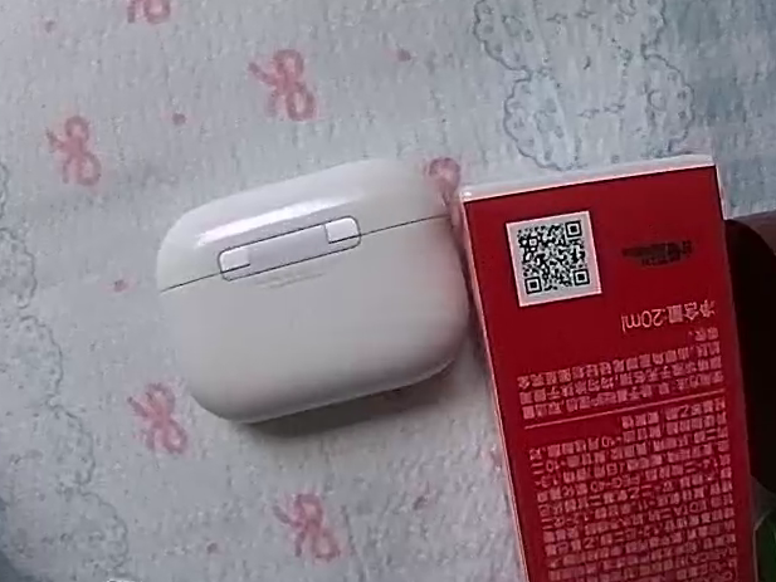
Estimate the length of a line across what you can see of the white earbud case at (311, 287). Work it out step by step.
Real size ≈ 5.3 cm
Edge pixels: (283, 181), (343, 403)
Size in the image = √((343 − 283)² + (403 − 181)²) = 230 px
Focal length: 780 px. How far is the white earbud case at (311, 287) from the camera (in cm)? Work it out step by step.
Distance from the camera = focal length × real size / size in the image = 780 × 5.3 / 230 = 18.0 cm
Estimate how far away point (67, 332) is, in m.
0.188
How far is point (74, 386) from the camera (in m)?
0.190
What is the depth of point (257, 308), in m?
0.167
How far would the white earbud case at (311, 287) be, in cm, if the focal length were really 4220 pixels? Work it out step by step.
Distance from the camera = focal length × real size / size in the image = 4220 × 5.3 / 230 = 97.2 cm
